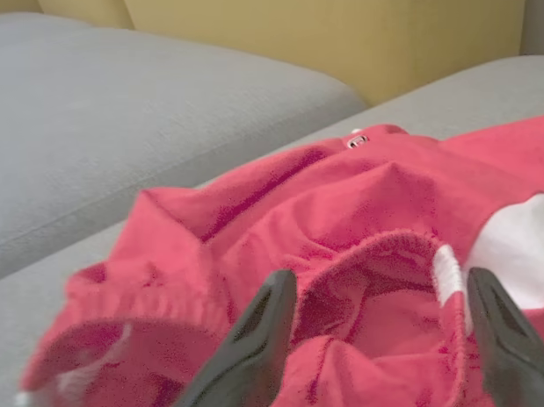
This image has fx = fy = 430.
[INFO] 3D distance between point (158, 134) and point (325, 349): 0.480 m
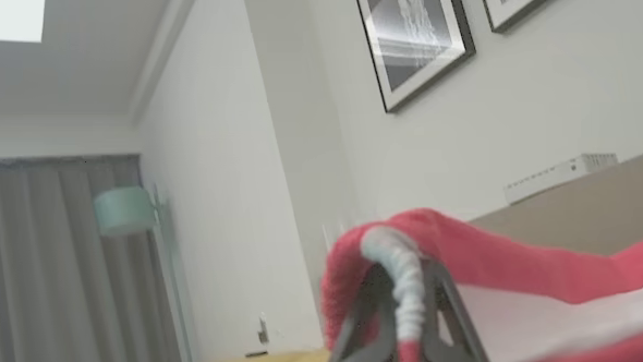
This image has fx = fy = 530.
[INFO] 3D distance between point (178, 97) and point (393, 163): 1.505 m
